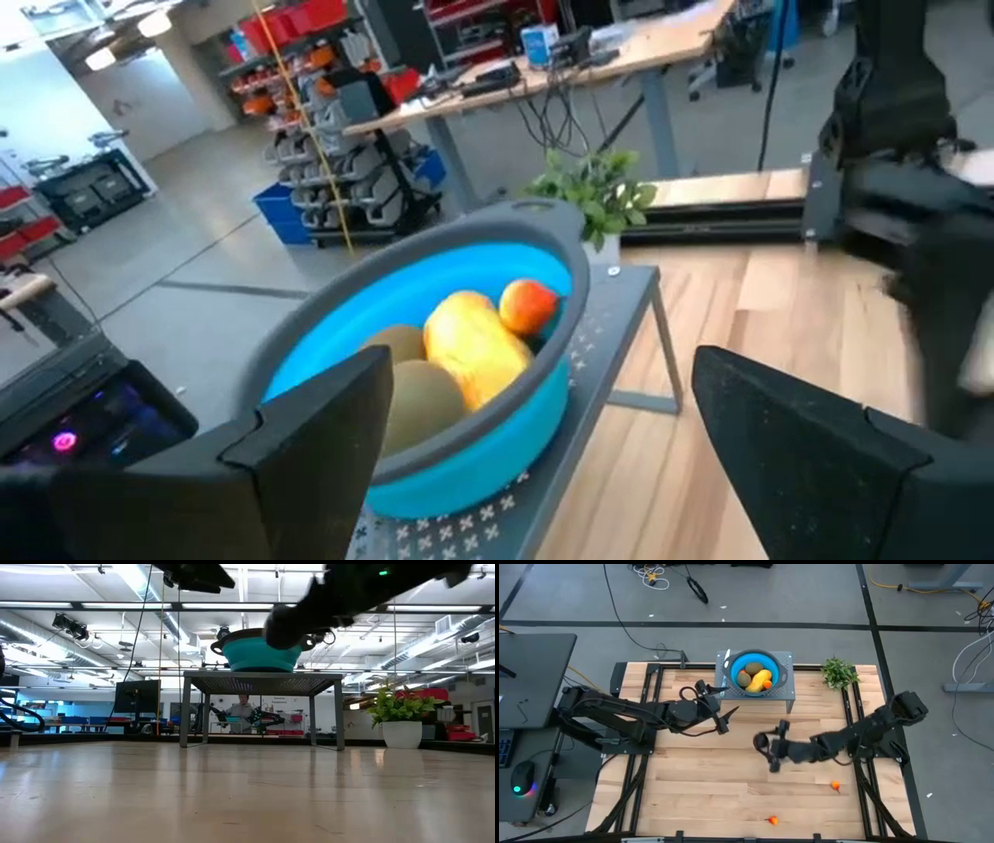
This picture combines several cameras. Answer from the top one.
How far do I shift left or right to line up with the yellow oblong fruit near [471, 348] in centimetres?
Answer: Left by 2.7 cm.
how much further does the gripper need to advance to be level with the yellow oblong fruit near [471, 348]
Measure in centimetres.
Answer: Roughly 14.5 cm.
